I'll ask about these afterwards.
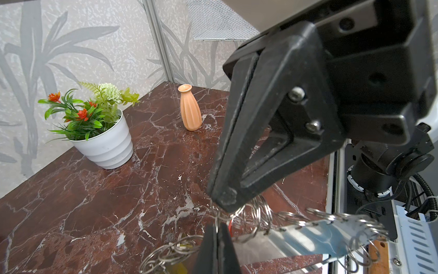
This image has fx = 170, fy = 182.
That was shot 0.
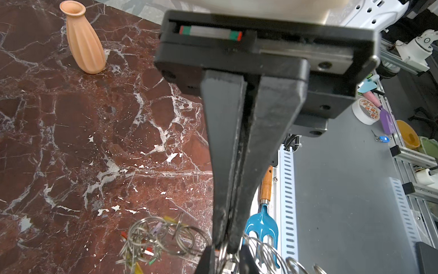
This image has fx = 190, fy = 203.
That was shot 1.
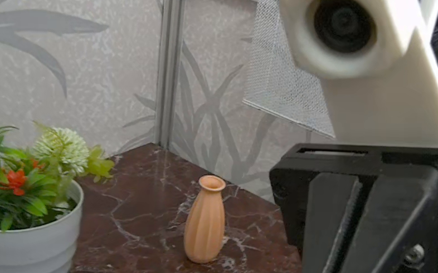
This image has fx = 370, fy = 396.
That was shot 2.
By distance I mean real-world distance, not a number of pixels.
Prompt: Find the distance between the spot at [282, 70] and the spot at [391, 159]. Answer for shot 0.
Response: about 0.290m

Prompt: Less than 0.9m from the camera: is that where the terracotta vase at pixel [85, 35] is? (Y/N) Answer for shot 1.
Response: Y

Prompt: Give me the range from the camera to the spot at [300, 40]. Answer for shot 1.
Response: about 0.086m

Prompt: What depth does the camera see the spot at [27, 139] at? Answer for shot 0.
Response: about 0.477m

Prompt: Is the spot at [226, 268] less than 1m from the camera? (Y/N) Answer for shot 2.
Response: Y

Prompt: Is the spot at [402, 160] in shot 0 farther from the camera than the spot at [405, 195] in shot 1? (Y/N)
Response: N

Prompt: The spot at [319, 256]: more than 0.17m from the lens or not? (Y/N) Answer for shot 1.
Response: Y

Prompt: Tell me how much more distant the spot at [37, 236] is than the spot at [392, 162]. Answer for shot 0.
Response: about 0.100m

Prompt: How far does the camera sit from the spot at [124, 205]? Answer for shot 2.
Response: about 0.704m

